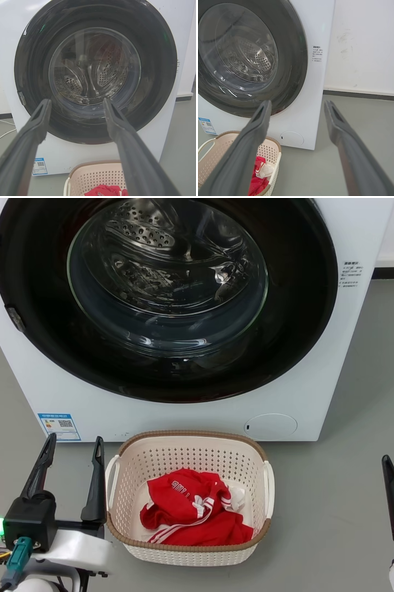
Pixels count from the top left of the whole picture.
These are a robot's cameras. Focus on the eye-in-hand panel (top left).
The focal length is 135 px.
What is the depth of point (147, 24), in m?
0.353
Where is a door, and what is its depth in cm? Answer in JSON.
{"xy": [34, 73], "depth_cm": 41.5}
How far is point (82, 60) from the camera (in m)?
0.453
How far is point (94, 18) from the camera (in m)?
0.363
